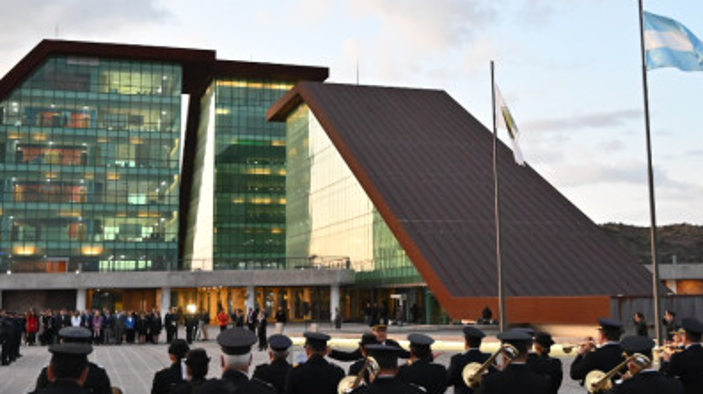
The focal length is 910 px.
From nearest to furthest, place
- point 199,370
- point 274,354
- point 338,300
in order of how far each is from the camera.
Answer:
point 199,370 → point 274,354 → point 338,300

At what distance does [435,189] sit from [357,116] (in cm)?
1100

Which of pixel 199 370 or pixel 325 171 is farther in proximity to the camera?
pixel 325 171

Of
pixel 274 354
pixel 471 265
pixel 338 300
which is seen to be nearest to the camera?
pixel 274 354

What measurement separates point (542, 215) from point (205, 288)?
28630 millimetres

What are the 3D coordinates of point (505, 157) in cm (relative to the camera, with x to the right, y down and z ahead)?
(1149, -299, 6750)

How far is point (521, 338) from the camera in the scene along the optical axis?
750 cm

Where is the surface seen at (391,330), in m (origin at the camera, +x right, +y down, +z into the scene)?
(2.01, 6.65, 45.59)

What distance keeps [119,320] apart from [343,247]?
2415cm

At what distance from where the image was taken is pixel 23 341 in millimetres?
49245

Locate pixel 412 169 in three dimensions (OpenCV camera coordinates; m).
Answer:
(4.12, -1.85, 60.67)

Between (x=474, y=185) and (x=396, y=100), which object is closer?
(x=474, y=185)

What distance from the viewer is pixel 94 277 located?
70.1 meters

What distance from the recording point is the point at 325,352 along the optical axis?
8.57 m

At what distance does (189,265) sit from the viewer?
7435 cm

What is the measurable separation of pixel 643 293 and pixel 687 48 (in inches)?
1267

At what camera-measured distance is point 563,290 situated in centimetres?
5012

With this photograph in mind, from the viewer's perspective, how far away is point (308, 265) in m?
68.1

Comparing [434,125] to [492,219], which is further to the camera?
[434,125]

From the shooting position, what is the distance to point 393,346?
21.0 feet

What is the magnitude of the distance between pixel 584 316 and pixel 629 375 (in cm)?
3997

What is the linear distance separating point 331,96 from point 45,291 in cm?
2911

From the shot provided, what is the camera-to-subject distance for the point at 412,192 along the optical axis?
5769 centimetres
